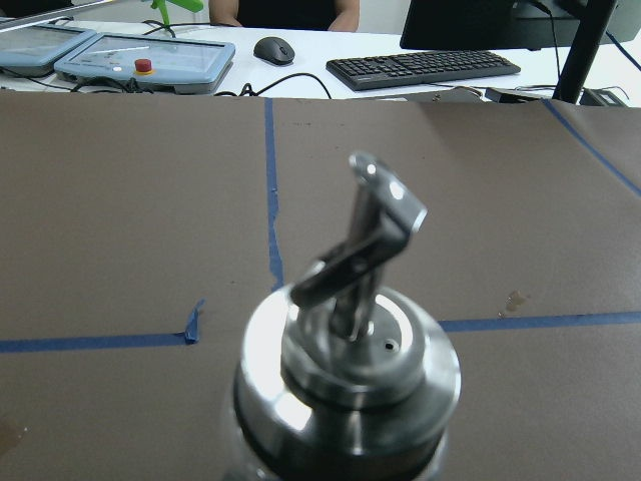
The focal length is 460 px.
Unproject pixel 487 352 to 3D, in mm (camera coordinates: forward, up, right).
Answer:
(320, -78, 114)

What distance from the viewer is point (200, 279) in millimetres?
354

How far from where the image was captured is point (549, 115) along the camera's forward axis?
0.652 meters

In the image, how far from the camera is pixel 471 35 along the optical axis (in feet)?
2.401

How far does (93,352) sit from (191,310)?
0.219ft

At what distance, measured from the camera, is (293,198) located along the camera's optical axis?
44.5 cm

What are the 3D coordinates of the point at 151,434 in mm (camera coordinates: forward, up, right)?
(257, -109, -94)

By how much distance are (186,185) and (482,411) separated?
1.061 ft

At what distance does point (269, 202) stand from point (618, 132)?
0.503 meters

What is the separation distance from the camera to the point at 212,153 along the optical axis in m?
0.499

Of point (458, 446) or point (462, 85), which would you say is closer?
point (458, 446)

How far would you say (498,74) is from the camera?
1067 mm

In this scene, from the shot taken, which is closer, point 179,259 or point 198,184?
point 179,259

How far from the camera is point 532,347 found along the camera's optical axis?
32.7cm

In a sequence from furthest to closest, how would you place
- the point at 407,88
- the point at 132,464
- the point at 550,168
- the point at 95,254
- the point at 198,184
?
the point at 407,88
the point at 550,168
the point at 198,184
the point at 95,254
the point at 132,464

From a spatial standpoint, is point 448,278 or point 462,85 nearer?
point 448,278

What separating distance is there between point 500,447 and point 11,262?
0.364m

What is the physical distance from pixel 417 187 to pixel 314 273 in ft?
1.077

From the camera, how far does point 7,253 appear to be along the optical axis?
359 mm

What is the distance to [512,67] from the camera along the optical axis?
107.3 cm

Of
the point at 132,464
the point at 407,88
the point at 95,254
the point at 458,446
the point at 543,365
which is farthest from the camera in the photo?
the point at 407,88

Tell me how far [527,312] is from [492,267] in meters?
0.051

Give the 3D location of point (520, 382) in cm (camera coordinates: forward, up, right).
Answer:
(30.3, -9.4, 13.0)
